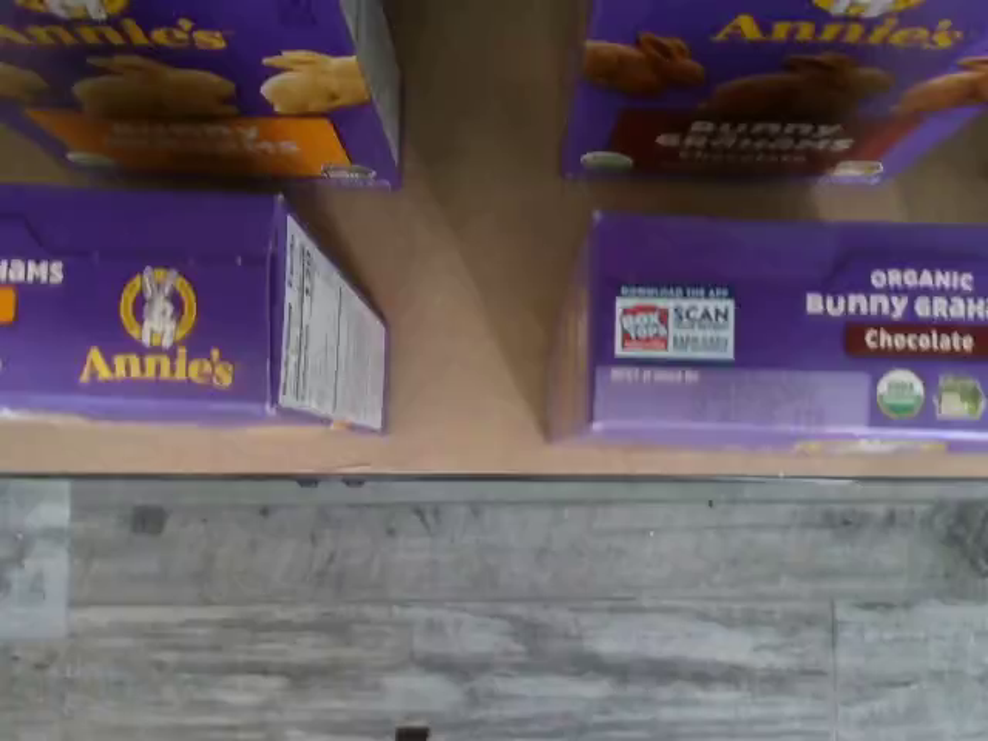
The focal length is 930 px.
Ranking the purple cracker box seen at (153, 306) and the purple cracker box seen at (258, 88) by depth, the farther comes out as the purple cracker box seen at (258, 88).
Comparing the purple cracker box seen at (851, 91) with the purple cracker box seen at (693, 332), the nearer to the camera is the purple cracker box seen at (693, 332).
